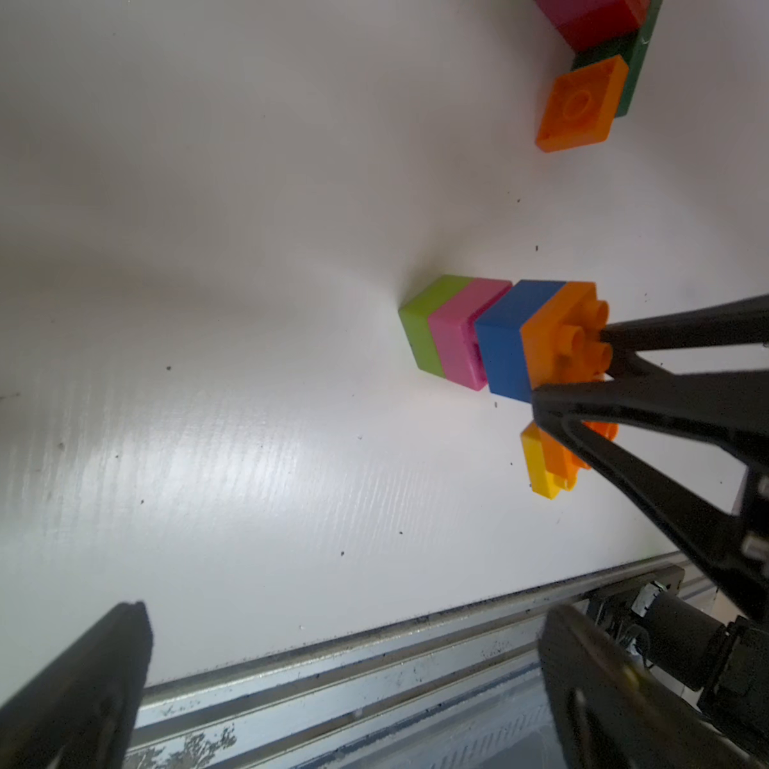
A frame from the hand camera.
### Please tell me if, in the camera image, the end effector must shift up or down to be aimed at the dark green brick @ (x=627, y=46).
Up.

### Does the direction the gripper faces take it within 30 mm of the blue brick @ (x=498, y=327)? True or false?
False.

### The small orange brick @ (x=584, y=100), left or right of the fingertips, and how much?
111 mm to the right.

### Tell me the sideways offset of the dark green brick @ (x=627, y=46) relative to the end effector.
129 mm to the right.

### how far do the fingers have to go forward to get to the blue brick @ (x=498, y=327)
88 mm.

